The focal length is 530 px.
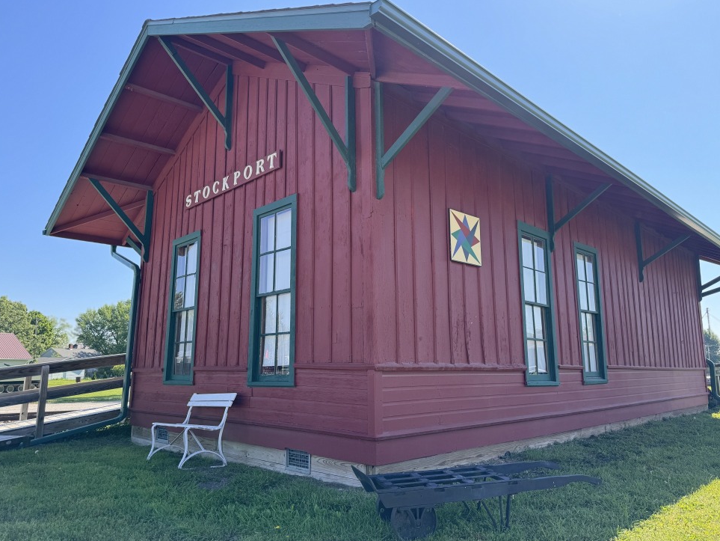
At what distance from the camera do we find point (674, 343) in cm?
1156

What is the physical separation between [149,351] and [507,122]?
652 cm

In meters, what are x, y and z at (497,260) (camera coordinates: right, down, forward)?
(1.79, -0.13, 6.86)

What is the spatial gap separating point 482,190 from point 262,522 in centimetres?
473

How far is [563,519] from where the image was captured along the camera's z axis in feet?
13.2

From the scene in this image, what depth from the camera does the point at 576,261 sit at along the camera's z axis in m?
8.74

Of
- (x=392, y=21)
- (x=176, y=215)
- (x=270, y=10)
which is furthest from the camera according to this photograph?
(x=176, y=215)

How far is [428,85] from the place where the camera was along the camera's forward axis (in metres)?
4.77

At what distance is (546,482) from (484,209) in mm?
3721

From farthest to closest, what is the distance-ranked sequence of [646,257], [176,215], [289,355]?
[646,257], [176,215], [289,355]

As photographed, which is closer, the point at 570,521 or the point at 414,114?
the point at 570,521

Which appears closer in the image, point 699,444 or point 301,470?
point 301,470

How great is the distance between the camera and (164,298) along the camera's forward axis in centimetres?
861

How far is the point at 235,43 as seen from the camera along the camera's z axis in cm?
653

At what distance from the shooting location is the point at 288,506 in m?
4.44

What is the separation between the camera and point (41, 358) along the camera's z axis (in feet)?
254

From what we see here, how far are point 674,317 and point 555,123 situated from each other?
815 cm

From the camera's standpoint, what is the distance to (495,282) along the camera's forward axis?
6722 mm

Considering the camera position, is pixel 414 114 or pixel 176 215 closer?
pixel 414 114

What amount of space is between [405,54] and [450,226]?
6.91ft

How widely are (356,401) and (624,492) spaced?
2.55 meters

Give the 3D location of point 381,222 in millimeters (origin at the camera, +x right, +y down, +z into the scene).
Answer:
(216, -475, 5242)

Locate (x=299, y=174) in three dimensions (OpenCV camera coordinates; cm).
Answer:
(-71, -112, 621)
